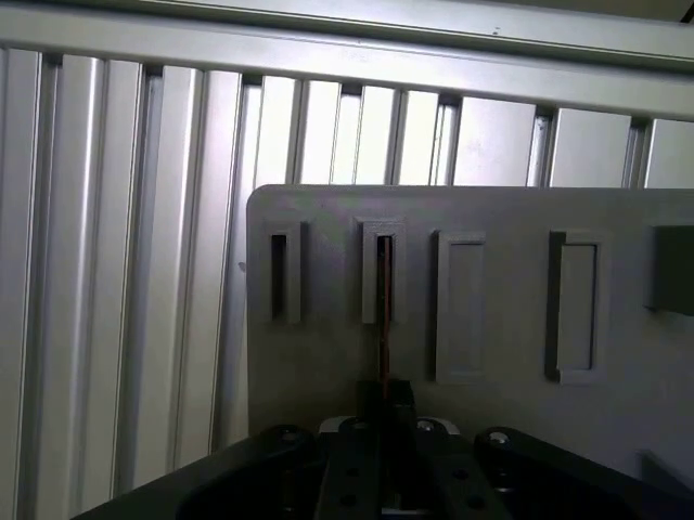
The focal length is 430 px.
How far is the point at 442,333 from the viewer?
0.162 m

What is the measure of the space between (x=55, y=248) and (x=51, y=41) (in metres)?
0.081

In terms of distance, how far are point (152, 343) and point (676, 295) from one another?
0.670 ft

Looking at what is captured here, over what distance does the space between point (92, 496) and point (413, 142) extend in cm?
19.9

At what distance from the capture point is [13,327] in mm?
173

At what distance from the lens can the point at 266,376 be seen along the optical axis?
0.551 feet

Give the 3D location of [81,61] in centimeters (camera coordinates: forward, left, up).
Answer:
(16.7, 10.5, 8.0)

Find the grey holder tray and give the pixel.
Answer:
(510, 423)

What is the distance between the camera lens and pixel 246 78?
0.170 meters

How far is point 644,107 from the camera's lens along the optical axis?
0.172 meters

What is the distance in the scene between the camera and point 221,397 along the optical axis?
0.177 meters

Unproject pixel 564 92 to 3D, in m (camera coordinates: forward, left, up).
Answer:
(0.171, -0.087, 0.069)

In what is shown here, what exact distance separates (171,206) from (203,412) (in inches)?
3.37

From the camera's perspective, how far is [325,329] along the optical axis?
0.166 m

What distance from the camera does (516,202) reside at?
0.166m
